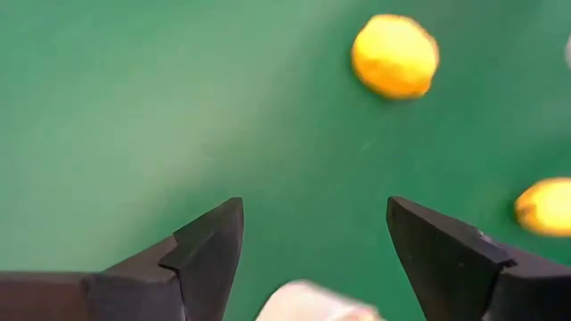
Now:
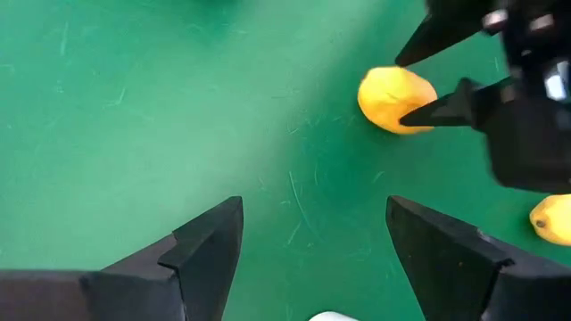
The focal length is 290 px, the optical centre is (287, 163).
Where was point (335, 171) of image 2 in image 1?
[320, 132]
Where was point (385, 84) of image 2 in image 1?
[385, 40]
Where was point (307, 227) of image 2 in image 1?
[282, 188]
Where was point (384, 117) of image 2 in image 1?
[378, 78]
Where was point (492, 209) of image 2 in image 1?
[479, 189]
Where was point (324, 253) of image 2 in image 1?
[298, 217]
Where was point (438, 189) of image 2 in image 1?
[426, 163]
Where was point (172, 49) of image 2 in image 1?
out of view
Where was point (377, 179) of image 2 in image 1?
[364, 146]
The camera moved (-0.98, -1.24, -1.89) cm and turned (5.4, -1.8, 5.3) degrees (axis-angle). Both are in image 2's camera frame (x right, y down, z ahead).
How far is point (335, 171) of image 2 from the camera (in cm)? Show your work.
Same point in image 1: (320, 132)
Lens distortion: small
With the camera's turn undone = (320, 132) rotated by (-5.4, 1.8, -5.3) degrees = (327, 156)
Parallax in y = 156 - 171 = -15 px
Pixels from centre = 156 - 163 = -7 px
Depth = (focal length * move down - pixels from centre * move ahead) / parallax = (290 * (-1.24) - (-7) * (-1.89)) / (-15) = (-359.6 - 13.23) / (-15) = -372.83 / (-15) = 24.9 cm
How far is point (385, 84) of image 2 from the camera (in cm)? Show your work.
Same point in image 1: (385, 40)
Lens distortion: small
With the camera's turn undone = (385, 40) rotated by (-5.4, 1.8, -5.3) degrees = (381, 61)
Parallax in y = 61 - 84 = -23 px
Pixels from centre = 61 - 163 = -102 px
Depth = (focal length * move down - pixels from centre * move ahead) / parallax = (290 * (-1.24) - (-102) * (-1.89)) / (-23) = (-359.6 - 192.78) / (-23) = -552.38 / (-23) = 24.0 cm
